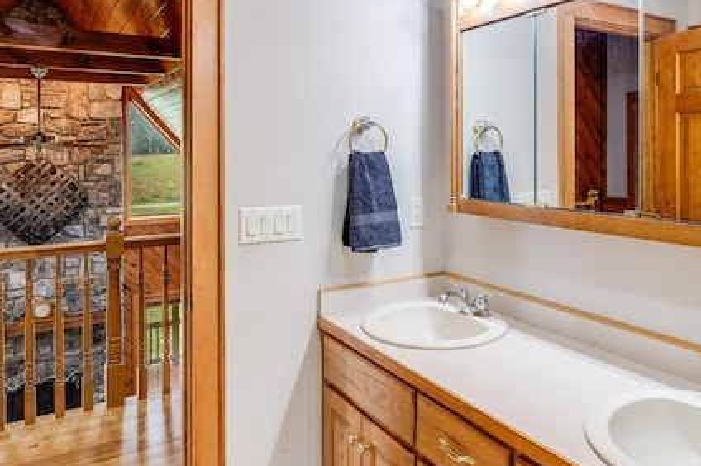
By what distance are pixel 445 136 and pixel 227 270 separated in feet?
3.25

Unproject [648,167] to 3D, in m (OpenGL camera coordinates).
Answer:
(0.77, 0.17, -1.39)

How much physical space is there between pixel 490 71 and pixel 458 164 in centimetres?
35

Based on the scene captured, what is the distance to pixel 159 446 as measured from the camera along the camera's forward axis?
112 inches

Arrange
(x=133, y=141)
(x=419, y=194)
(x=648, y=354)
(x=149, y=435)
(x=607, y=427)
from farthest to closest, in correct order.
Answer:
(x=133, y=141)
(x=149, y=435)
(x=419, y=194)
(x=648, y=354)
(x=607, y=427)

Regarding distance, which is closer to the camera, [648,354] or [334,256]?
[648,354]

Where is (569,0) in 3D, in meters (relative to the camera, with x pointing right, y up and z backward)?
(0.65, 0.69, -1.59)

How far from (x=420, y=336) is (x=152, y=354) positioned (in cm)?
386

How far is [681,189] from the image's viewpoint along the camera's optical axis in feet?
4.29

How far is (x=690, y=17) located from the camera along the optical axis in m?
1.28

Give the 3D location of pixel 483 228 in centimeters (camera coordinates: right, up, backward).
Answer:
(50, 2, -206)

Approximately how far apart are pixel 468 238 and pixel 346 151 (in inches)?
23.0

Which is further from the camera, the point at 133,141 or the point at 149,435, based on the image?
the point at 133,141

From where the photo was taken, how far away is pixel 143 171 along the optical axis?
5.76m

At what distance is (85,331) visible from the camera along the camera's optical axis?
3.21 meters

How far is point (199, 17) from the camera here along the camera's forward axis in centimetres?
172

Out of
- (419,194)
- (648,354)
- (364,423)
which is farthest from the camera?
(419,194)

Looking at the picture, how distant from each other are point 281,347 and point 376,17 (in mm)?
1218

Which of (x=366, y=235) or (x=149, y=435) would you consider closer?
(x=366, y=235)

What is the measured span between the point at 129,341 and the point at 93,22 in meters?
2.68

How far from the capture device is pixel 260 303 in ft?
6.21

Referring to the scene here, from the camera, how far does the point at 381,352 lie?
1618 millimetres

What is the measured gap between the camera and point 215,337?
1.83 m
